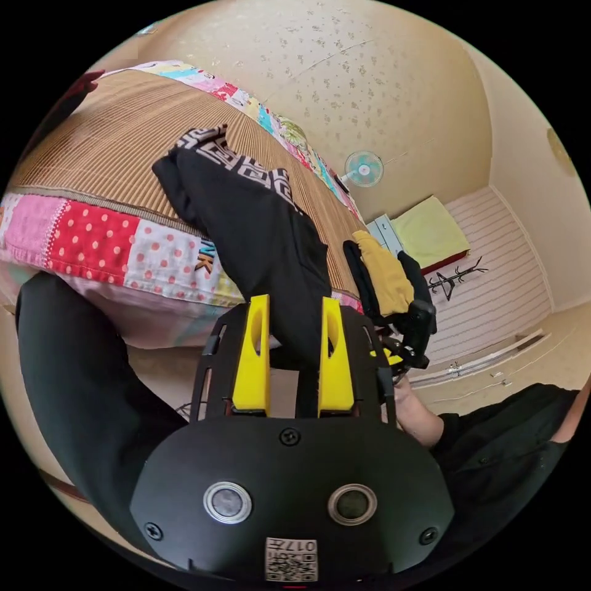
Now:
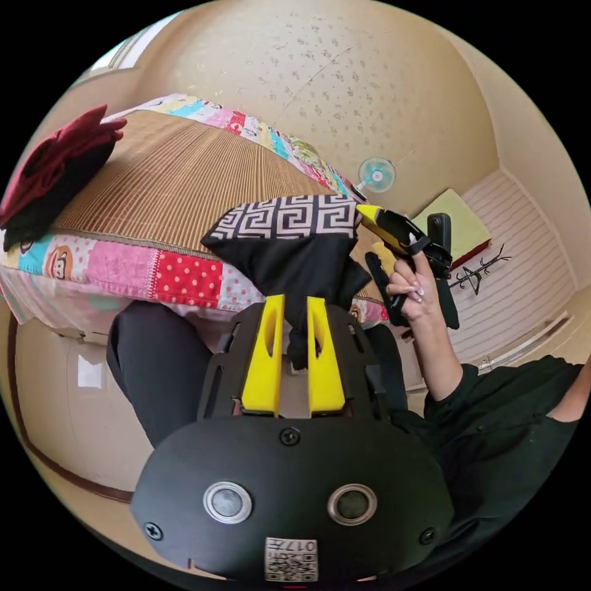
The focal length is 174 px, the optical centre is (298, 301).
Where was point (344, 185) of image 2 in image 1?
[328, 173]
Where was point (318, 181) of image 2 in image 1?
[301, 162]
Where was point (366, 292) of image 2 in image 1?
[342, 284]
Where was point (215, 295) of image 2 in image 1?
[121, 265]
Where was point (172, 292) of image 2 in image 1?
[67, 258]
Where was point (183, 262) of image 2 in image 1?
[88, 215]
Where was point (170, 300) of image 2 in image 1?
[64, 270]
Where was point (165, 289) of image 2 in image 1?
[60, 254]
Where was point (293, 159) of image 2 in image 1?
[278, 136]
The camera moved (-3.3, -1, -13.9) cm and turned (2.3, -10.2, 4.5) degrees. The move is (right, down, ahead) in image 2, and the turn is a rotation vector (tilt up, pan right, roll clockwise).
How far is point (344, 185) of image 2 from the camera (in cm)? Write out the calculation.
Same point in image 1: (328, 173)
Lens distortion: too large to triangulate
Depth by eye ≈ 158.4 cm
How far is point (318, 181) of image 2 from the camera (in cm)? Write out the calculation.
Same point in image 1: (301, 162)
Lens distortion: too large to triangulate
Depth by eye ≈ 110.3 cm
